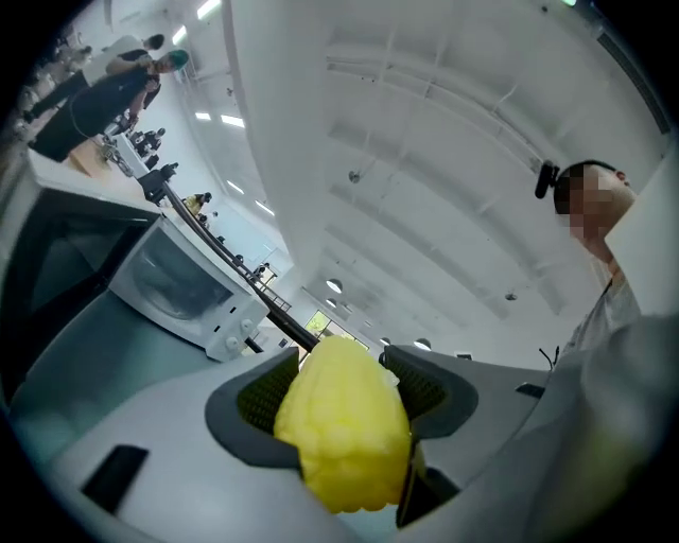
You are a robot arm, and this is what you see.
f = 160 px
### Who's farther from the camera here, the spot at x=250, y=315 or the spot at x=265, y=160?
the spot at x=265, y=160

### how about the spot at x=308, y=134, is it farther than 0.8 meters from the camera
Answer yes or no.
yes

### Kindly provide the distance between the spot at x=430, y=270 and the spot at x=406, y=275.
about 0.70 meters

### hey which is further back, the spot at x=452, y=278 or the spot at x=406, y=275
the spot at x=406, y=275

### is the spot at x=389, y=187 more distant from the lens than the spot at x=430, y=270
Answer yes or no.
no

